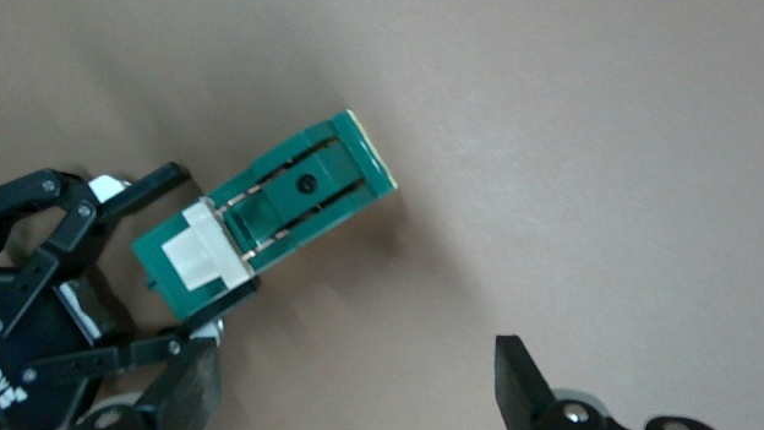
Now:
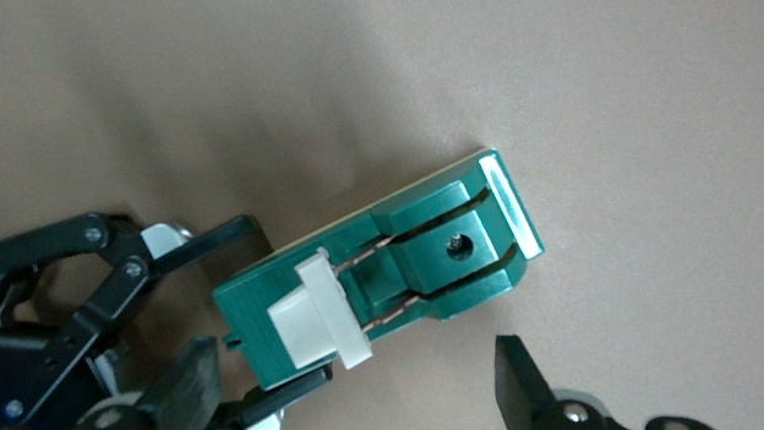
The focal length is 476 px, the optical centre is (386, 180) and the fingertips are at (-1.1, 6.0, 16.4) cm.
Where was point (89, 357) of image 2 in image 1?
[55, 285]
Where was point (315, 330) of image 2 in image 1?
[202, 260]
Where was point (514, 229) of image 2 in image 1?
[363, 167]
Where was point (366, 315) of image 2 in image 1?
[250, 248]
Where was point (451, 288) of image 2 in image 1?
[303, 218]
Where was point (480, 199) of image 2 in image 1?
[325, 145]
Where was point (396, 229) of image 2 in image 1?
[257, 176]
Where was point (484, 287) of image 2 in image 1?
[328, 214]
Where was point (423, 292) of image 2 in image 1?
[284, 224]
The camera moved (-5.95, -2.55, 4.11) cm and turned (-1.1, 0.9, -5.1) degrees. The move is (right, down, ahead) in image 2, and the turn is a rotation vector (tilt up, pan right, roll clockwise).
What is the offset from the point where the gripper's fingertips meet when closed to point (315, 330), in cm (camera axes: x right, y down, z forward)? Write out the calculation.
Match in image 1: (202, 260)
Lens distortion: small
With the camera's turn undone = (202, 260) rotated by (1.1, -0.9, 5.1) degrees = (188, 234)
Parallax in x = 188 - 315 = -127 px
Pixels from centre = 188 - 386 = -198 px
Depth = (focal length · move right - pixels from centre · move ahead) / parallax = (476 · (-5.95) - (-198) · 4.11) / (-127) = (-2832.2 - (-813.78)) / (-127) = -2018.42 / (-127) = 15.9 cm
Right of the camera = (x - centre x) · depth / focal length = (315 - 386) · 15.9 / 476 = -2.4 cm
Down from the camera = (y - centre y) · depth / focal length = (330 - 180) · 15.9 / 476 = 5.0 cm
From the fingertips = (right, down, depth) - fingertips = (-2.4, 5.0, 15.9) - (-1.1, 6.0, 16.4) = (-1.3, -1.0, -0.5) cm
Would the fingertips close on that exact spot? maybe
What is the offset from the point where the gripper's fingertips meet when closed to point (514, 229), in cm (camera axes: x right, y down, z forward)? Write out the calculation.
Match in image 1: (363, 167)
Lens distortion: small
With the camera's turn undone = (363, 167) rotated by (1.1, -0.9, 5.1) degrees = (357, 156)
Parallax in x = 357 - 514 = -157 px
Pixels from centre = 357 - 386 = -29 px
Depth = (focal length · move right - pixels from centre · move ahead) / parallax = (476 · (-5.95) - (-29) · 4.11) / (-157) = (-2832.2 - (-119.19)) / (-157) = -2713.01 / (-157) = 17.3 cm
Right of the camera = (x - centre x) · depth / focal length = (514 - 386) · 17.3 / 476 = 4.7 cm
Down from the camera = (y - centre y) · depth / focal length = (229 - 180) · 17.3 / 476 = 1.8 cm
From the fingertips = (right, down, depth) - fingertips = (4.7, 1.8, 17.3) - (-1.1, 6.0, 16.4) = (5.8, -4.2, 0.9) cm
Would the fingertips close on that exact spot? no
